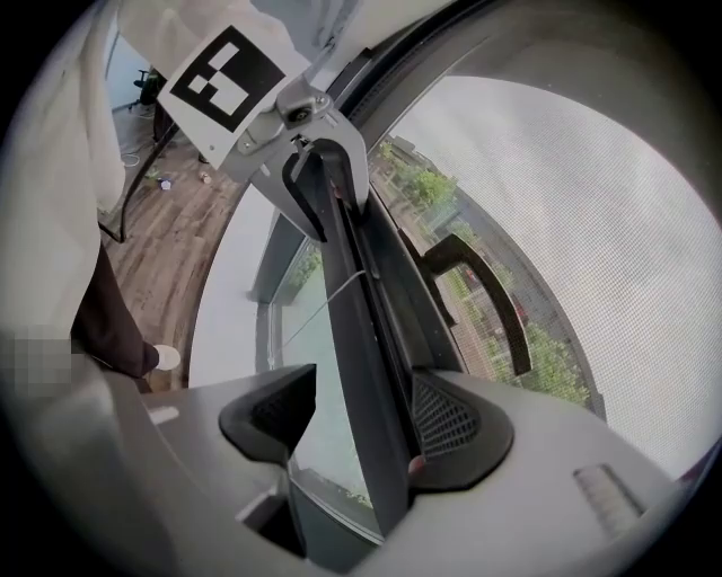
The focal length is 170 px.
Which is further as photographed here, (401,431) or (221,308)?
(221,308)

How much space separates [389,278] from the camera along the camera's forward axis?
12.1 cm

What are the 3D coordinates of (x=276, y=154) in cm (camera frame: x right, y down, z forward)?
(-6.9, -10.3, 11.0)

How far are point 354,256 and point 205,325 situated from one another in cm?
101.1

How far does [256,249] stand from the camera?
3.469 ft

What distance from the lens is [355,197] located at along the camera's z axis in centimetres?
15.7

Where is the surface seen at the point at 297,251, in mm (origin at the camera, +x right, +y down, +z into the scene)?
(-268, -123, 669)

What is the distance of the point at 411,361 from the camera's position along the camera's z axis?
0.10 meters

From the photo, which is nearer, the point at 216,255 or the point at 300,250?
the point at 300,250

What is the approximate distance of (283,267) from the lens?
0.72 meters

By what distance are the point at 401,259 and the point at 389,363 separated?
7.0 centimetres

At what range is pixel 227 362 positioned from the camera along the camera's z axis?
0.66 meters

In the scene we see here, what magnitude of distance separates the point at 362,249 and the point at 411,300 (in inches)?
2.25

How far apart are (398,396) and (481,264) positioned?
0.356 feet

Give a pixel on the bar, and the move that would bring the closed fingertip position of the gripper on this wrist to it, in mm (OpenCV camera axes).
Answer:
(367, 339), offset (10, -15, 1)

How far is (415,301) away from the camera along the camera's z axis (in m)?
0.11

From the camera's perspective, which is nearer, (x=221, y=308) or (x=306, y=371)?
(x=306, y=371)

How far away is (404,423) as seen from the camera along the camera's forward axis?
0.08m
